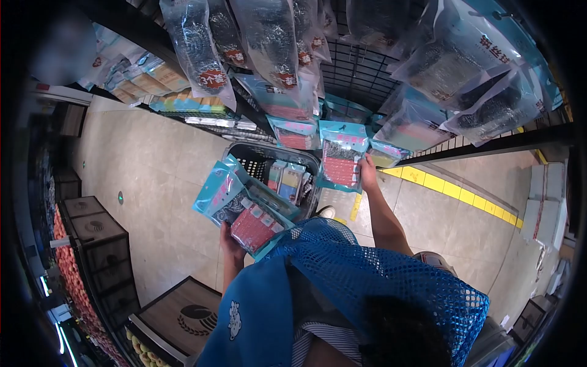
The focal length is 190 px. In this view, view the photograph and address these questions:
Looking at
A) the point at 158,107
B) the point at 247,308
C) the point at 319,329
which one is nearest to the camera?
the point at 319,329

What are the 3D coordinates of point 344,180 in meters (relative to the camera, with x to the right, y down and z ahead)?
(0.155, -0.029, 0.571)

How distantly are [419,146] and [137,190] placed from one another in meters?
2.457

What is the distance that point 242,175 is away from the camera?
421 mm

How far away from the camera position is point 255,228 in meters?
0.395

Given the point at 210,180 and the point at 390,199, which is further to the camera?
the point at 390,199

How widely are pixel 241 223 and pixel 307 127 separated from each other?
361 millimetres

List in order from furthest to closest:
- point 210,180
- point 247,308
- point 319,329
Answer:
point 210,180, point 247,308, point 319,329

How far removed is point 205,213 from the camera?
1.402ft

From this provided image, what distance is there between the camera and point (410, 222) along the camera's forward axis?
1152 millimetres

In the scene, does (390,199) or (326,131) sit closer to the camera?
(326,131)

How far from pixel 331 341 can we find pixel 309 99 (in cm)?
40.7

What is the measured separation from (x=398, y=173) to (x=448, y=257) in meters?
0.901

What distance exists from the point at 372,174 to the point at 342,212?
0.781 metres

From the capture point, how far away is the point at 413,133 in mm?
337

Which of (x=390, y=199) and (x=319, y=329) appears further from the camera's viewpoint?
(x=390, y=199)

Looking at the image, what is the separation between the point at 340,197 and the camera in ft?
4.123

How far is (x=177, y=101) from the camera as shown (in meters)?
0.465

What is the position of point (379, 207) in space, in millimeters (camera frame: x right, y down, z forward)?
(204, 43, 420)

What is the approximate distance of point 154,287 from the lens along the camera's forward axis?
1.701 m

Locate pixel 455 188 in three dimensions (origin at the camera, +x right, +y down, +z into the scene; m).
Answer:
(1.277, -0.008, 1.087)

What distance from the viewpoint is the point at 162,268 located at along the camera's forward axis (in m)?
1.595

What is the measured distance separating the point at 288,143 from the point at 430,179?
113.7 centimetres
